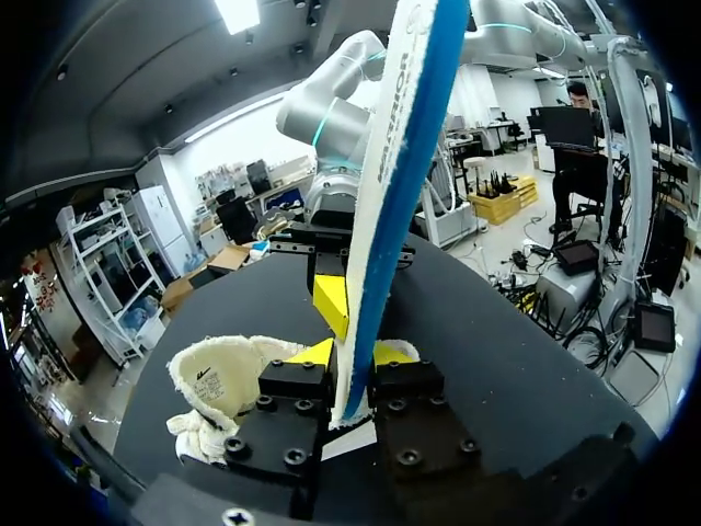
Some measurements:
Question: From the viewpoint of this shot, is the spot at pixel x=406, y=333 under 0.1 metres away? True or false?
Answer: false

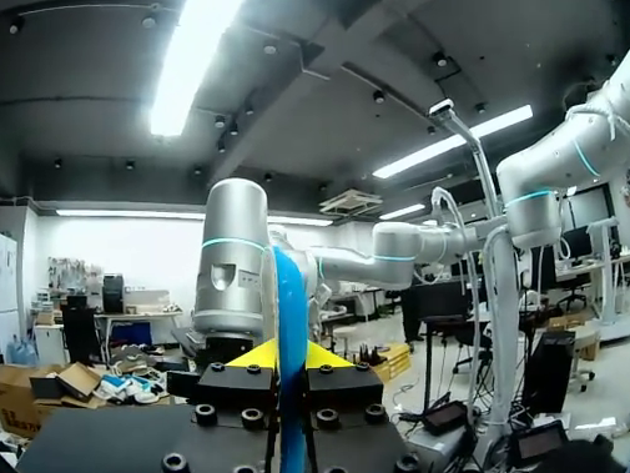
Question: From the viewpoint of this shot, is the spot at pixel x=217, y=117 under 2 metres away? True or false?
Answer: false

